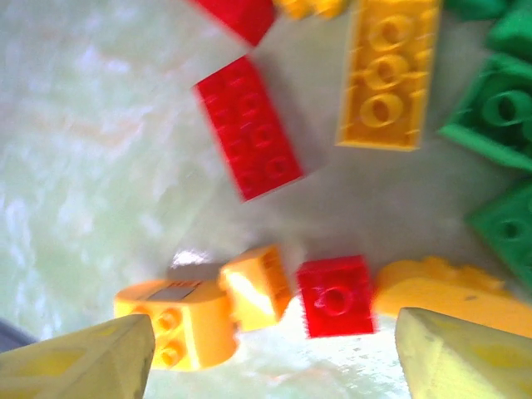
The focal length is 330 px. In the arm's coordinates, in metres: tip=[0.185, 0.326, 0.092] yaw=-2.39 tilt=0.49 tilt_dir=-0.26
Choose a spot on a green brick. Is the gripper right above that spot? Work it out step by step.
Green brick: at (490, 124)
Going straight down, the gripper lands at: (307, 276)
Offset right in the image ≈ 0.076 m
Offset up in the image ≈ 0.063 m
Image right, in the arm's axes = (cos(yaw), sin(yaw)) = (cos(-2.39), sin(-2.39)) = (-0.731, -0.683)
Image up, in the arm's axes = (-sin(yaw), cos(yaw)) = (0.683, -0.731)
Move = offset right × image right + offset up × image up = 0.076 × (-0.731, -0.683) + 0.063 × (0.683, -0.731) = (-0.013, -0.098) m
Goal = tip + move = (0.185, 0.326) + (-0.013, -0.098) = (0.172, 0.228) m
Distance to move = √((-0.013)² + (-0.098)²) = 0.099 m
Lined up (within 0.02 m)? 0.099 ≥ 0.02, so no
